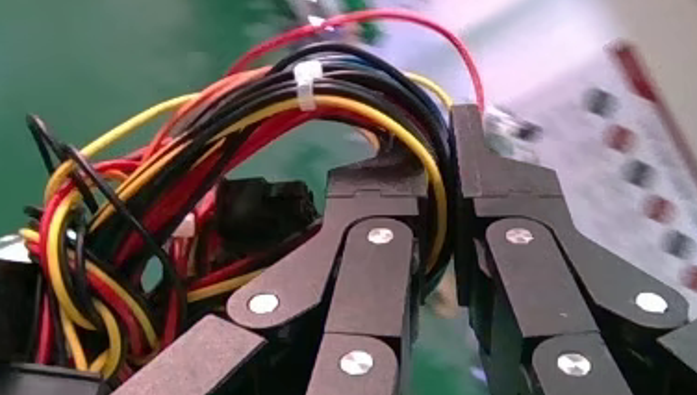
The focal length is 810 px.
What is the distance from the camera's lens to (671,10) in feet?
20.463

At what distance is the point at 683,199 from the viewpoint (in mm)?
6541

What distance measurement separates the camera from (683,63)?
20.745ft

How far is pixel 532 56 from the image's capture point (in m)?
6.369

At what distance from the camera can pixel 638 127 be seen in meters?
6.474

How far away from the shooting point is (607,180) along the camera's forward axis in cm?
657.0

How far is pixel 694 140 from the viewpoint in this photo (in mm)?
6427
